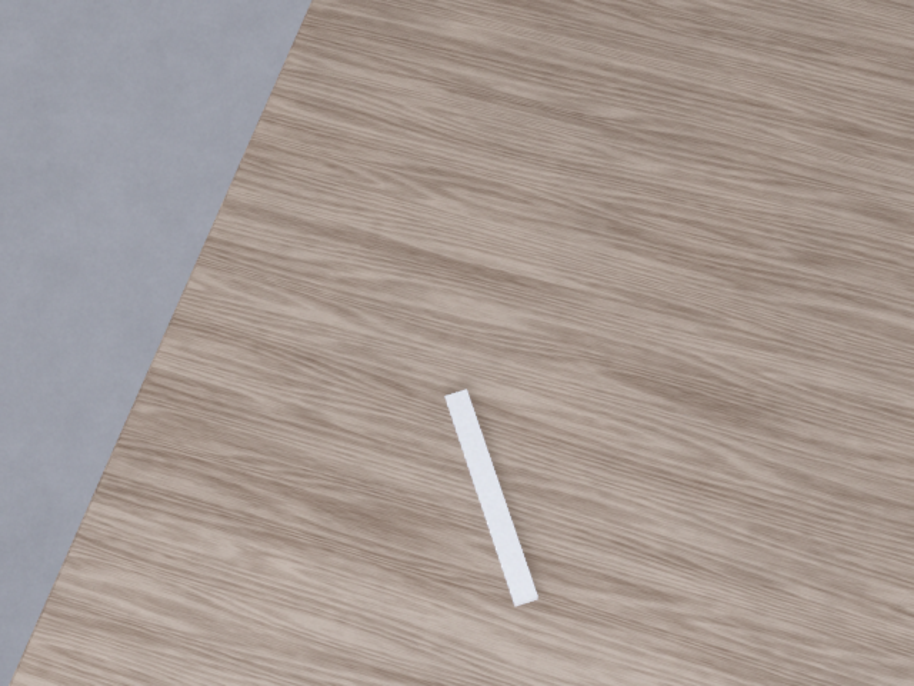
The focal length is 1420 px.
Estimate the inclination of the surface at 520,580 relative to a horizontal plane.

0 degrees.

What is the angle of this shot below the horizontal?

66 degrees.

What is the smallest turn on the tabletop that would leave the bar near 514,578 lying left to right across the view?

73 degrees.

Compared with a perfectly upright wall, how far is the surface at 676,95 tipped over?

90 degrees.

